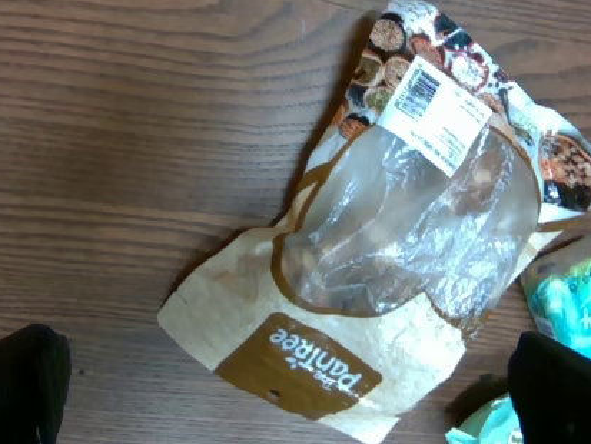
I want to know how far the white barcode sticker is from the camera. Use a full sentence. In this image, the depth of the white barcode sticker is roughly 221 millimeters.
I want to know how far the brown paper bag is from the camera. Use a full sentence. In this image, the depth of the brown paper bag is roughly 231 millimeters.
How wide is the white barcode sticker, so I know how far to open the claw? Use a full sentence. The physical width of the white barcode sticker comes out to 45 millimeters.
